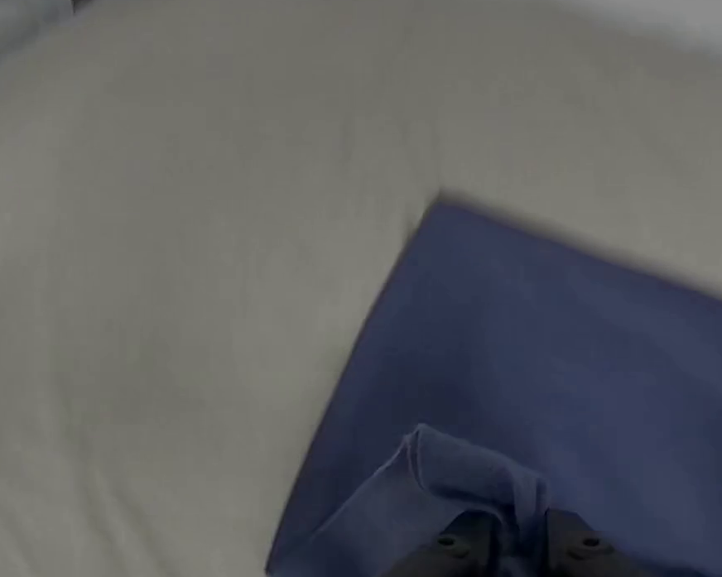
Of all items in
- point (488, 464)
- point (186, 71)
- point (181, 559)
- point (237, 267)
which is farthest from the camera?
point (186, 71)

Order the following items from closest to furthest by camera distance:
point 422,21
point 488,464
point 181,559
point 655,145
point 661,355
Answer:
point 488,464 < point 181,559 < point 661,355 < point 655,145 < point 422,21

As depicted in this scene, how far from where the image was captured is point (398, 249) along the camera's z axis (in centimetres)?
29.5

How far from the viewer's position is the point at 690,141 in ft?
1.25

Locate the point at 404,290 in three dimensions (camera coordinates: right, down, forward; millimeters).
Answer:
(25, 1, 274)

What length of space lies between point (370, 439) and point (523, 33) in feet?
1.82

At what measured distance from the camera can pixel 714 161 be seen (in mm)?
359

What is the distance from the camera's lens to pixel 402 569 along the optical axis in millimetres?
82

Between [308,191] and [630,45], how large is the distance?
0.55 metres

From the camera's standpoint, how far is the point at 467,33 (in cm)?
52.7

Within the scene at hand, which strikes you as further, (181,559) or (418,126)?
(418,126)

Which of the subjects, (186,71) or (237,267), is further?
(186,71)

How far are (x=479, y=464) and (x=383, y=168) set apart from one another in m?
0.27

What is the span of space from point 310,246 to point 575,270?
170mm

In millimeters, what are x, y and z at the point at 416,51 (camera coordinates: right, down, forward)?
(45, -262, 483)

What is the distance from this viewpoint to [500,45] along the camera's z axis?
506 millimetres

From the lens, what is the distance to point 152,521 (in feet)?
0.67

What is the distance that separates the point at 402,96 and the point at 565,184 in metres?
0.17

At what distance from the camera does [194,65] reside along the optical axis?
481 millimetres

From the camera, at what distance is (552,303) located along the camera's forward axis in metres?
0.26

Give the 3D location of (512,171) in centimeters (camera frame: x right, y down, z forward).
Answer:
(11.2, -9.2, 34.2)

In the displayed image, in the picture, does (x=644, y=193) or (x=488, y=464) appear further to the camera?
(x=644, y=193)
